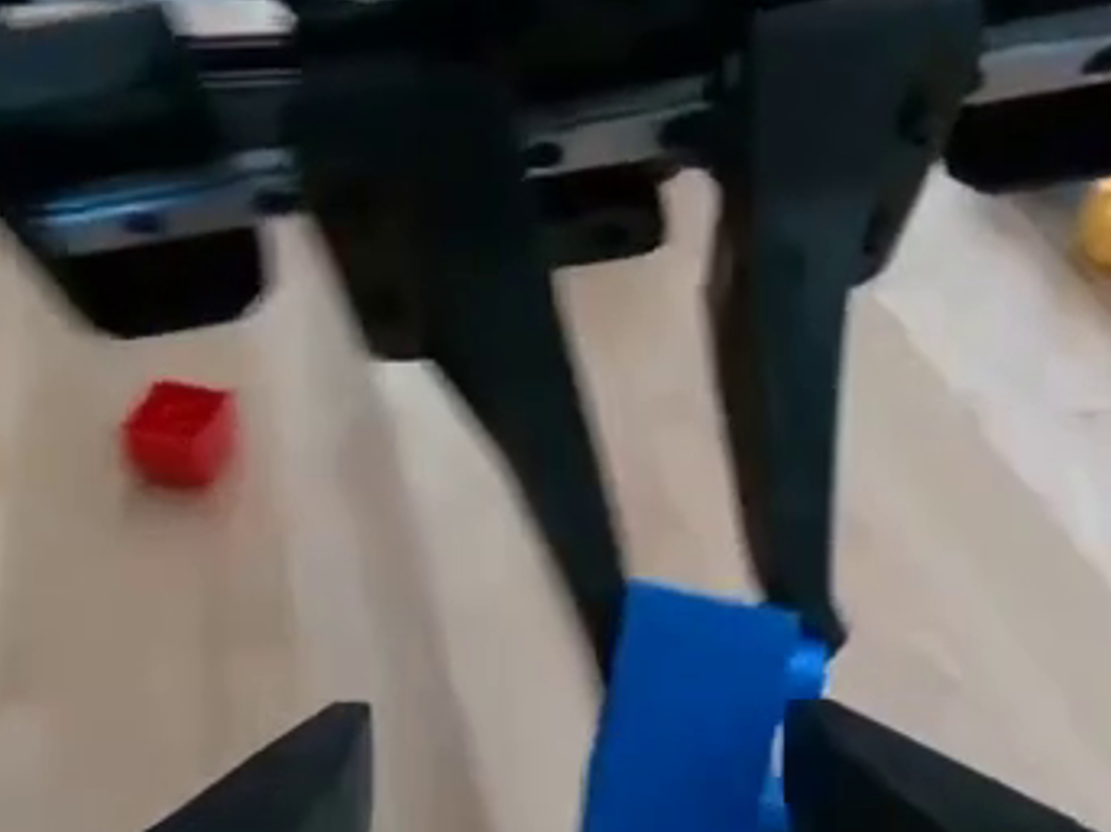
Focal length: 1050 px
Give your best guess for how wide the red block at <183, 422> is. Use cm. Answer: 3.9 cm
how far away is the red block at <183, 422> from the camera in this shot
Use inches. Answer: 14.7 in
